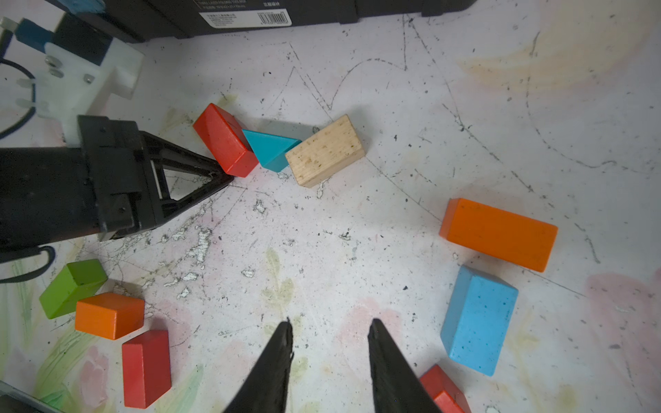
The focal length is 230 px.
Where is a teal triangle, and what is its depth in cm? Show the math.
Position in the image: (272, 148)
Edges: (266, 168), (272, 135)
Size in the image = sqrt((272 - 266)^2 + (168 - 135)^2) = 34 px
True size: about 2.7 cm
Depth = focal length * true size / size in the image = 230 * 2.7 / 34 = 18.3 cm
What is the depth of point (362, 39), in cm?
21.2
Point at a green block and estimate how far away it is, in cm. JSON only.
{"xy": [71, 286], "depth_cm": 25.4}
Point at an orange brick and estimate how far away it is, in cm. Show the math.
Position in the image: (498, 234)
Edges: (490, 255), (505, 211)
Size in the image = sqrt((505 - 490)^2 + (255 - 211)^2) = 46 px
True size: about 2.9 cm
Depth = focal length * true size / size in the image = 230 * 2.9 / 46 = 14.5 cm
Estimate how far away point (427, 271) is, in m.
0.19
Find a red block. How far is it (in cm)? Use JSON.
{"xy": [226, 140], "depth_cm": 20.9}
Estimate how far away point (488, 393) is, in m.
0.18
